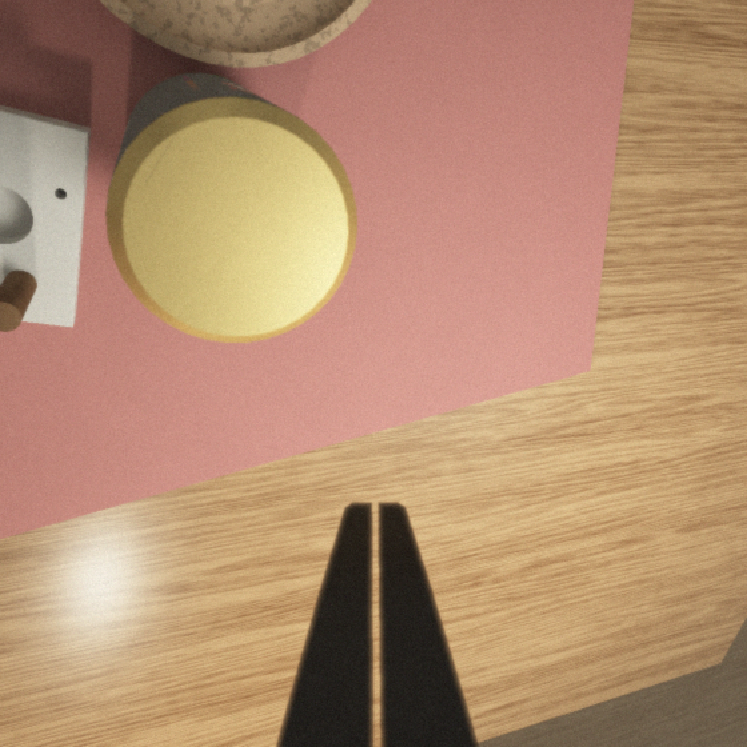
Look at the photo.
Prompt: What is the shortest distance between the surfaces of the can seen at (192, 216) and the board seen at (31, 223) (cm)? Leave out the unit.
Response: 1.3

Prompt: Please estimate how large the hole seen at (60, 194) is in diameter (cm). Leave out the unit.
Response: 0.4

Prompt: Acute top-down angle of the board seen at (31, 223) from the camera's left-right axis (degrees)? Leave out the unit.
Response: 73

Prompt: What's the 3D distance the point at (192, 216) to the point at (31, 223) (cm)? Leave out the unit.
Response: 13.7

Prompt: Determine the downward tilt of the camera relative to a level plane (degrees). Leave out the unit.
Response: 55

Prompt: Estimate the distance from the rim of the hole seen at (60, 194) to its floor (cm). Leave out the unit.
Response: 0.9

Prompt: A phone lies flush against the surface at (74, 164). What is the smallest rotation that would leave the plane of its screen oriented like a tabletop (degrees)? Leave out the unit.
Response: 0

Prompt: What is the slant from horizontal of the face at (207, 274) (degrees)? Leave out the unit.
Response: 0

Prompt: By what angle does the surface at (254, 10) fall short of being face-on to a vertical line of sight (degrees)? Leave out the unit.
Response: 15

